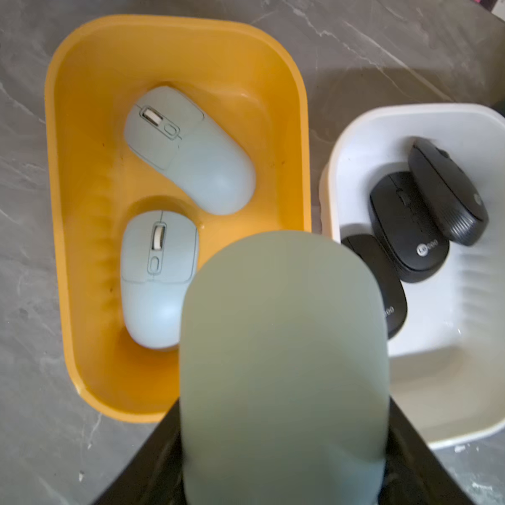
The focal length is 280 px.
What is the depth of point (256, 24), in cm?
24.8
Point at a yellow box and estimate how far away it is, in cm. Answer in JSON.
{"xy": [220, 60], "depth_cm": 21.1}
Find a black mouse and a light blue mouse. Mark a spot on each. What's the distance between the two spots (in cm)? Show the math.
Black mouse: at (363, 244), depth ≈ 24.7 cm
Light blue mouse: at (175, 137), depth ≈ 21.0 cm
Difference across the image ≈ 16.8 cm
Depth difference = 24.7 - 21.0 = 3.7 cm
Distance = sqrt(difference across the image^2 + depth difference^2) = sqrt(16.8^2 + 3.7^2) = 17.2 cm
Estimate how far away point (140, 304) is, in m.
0.212
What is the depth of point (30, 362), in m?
0.235
